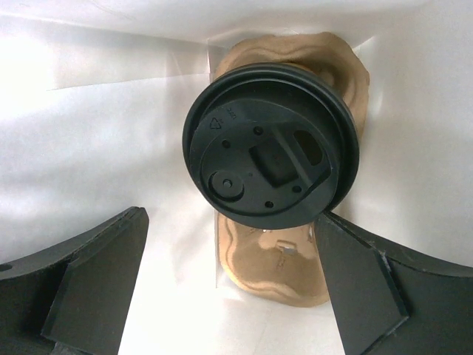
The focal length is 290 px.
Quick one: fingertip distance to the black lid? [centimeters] approximately 5 cm
